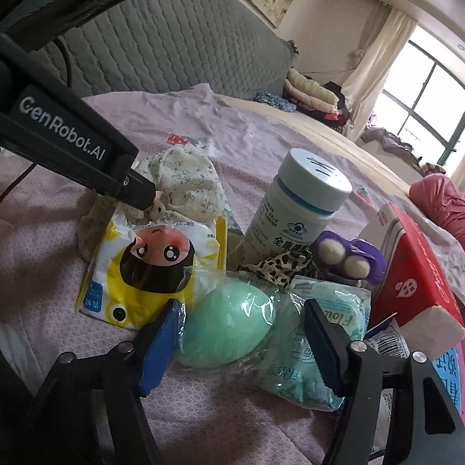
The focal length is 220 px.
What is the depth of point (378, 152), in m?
2.278
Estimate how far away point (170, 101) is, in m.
0.423
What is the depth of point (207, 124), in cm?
39.2
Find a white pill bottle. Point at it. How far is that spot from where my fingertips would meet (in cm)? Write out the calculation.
Where the fingertips would meet: pixel (246, 305), depth ≈ 12.9 cm
White pill bottle: pixel (308, 189), depth ≈ 10.7 cm
Forward = object depth - fingertip depth = 10.7 - 12.9 = -2.2 cm
Right of the fingertips ≈ 3.2 cm
Down from the fingertips ≈ -6.5 cm
Straight-line distance = √(forward² + right² + down²) = √((-2.2)² + 3.2² + (-6.5)²) = 7.6 cm
